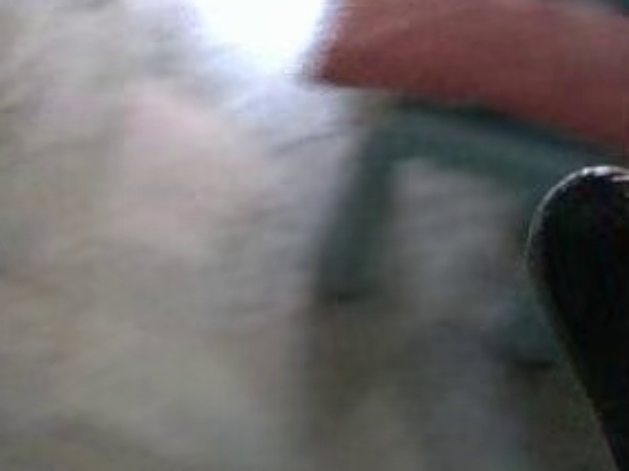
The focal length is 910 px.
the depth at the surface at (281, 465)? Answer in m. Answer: 1.019 meters.
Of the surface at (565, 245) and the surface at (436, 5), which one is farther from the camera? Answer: The surface at (436, 5).
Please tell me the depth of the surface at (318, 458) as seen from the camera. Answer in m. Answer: 1.032 meters.
